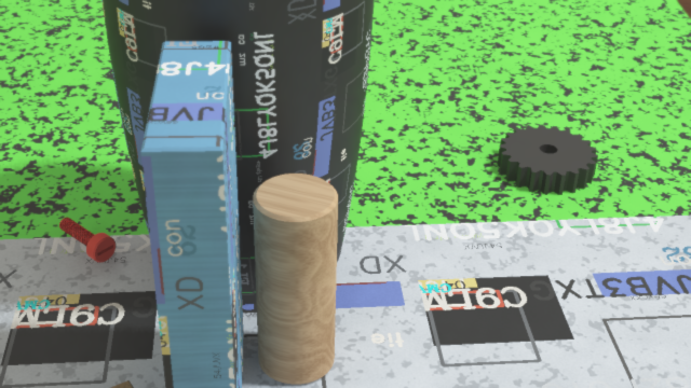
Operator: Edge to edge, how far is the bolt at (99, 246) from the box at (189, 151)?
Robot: 2.2 inches
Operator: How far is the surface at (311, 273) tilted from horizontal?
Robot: 90 degrees
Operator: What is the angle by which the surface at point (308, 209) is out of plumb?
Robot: 89 degrees
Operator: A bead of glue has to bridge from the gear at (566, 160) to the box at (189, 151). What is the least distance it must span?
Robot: 6.1 inches
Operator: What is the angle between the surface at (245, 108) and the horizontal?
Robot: 87 degrees
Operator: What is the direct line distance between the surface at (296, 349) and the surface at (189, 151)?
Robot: 4.4 inches
